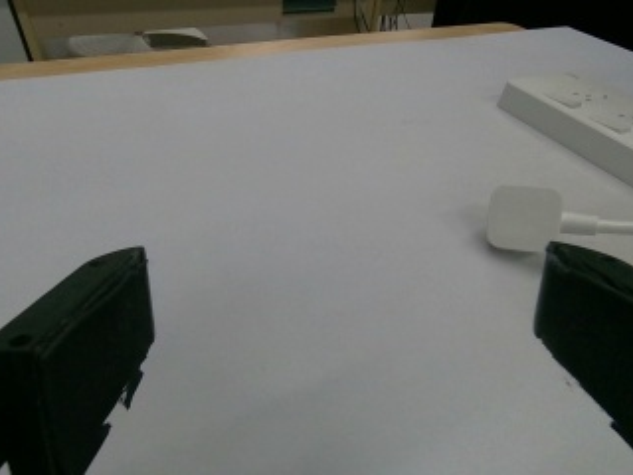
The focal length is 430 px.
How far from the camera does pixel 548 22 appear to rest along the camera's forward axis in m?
1.07

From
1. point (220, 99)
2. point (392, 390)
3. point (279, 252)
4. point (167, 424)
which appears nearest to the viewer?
point (167, 424)

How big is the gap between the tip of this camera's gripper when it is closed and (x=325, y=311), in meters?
0.10

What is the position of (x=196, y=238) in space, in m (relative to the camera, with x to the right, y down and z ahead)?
(-0.066, 0.001, 0.235)

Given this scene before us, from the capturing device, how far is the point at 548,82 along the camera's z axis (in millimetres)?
400

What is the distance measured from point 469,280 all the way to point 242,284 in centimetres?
12.0

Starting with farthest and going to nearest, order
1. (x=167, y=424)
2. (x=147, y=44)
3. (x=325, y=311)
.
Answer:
(x=147, y=44), (x=325, y=311), (x=167, y=424)

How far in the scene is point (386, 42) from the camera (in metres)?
0.57

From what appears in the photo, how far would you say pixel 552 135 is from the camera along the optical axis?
365mm

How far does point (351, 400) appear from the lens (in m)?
0.17

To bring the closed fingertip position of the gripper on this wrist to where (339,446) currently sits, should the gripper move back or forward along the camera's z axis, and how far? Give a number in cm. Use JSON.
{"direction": "forward", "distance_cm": 4.6}

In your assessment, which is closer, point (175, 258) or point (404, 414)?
point (404, 414)

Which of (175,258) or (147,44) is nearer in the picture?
(175,258)

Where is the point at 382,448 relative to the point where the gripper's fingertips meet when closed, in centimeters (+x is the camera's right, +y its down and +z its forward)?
(2.0, 7.1, 4.7)

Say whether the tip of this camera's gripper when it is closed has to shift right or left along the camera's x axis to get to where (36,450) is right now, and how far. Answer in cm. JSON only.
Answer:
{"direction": "left", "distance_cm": 4.3}

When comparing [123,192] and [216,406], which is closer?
[216,406]

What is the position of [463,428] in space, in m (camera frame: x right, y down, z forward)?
(0.058, 0.075, 0.170)

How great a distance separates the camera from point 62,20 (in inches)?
47.14

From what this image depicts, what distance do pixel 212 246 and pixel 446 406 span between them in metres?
0.14

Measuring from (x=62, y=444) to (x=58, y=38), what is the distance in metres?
1.56

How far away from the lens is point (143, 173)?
276 millimetres

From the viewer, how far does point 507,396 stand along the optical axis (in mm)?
182

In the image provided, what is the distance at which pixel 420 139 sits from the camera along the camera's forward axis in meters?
0.34

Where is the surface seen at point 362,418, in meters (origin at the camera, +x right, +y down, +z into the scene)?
(0.018, 0.071, 0.169)

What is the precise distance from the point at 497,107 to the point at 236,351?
0.34 meters

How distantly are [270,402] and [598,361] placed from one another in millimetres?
122

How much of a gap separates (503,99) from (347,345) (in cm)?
31.2
